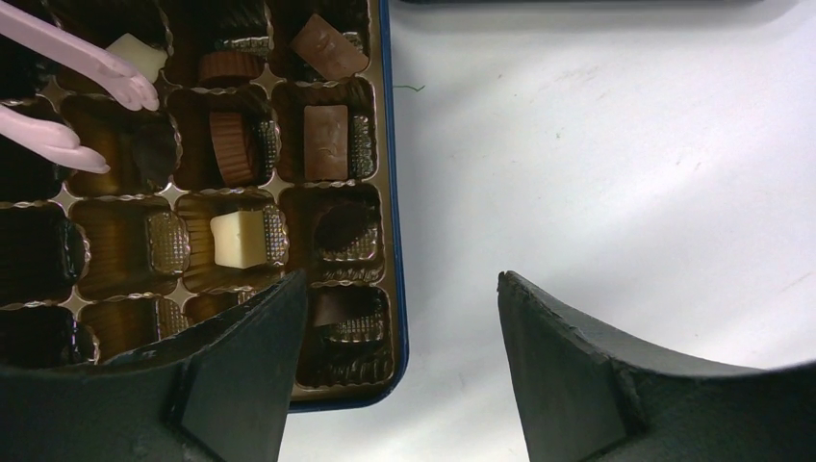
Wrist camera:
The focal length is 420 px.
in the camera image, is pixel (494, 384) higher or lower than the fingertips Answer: Lower.
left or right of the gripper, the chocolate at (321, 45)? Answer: Left.
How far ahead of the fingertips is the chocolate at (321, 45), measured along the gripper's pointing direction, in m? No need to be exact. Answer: 0.10 m.
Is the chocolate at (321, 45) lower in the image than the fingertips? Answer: No.
